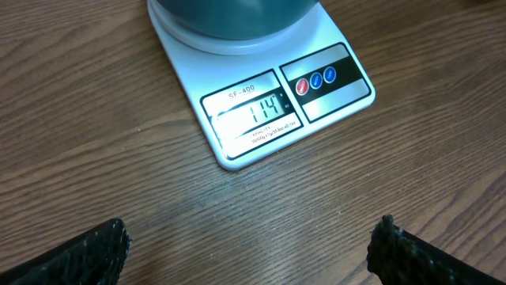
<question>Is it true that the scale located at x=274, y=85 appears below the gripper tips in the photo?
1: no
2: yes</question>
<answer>1</answer>
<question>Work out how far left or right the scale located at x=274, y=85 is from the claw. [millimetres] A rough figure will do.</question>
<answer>Right 18 mm.</answer>
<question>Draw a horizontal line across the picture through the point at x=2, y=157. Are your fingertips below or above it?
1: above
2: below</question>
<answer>2</answer>
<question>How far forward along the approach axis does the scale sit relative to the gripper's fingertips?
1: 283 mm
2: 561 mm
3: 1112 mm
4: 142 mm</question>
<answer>4</answer>
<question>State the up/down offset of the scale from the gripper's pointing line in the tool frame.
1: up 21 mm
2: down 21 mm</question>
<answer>1</answer>
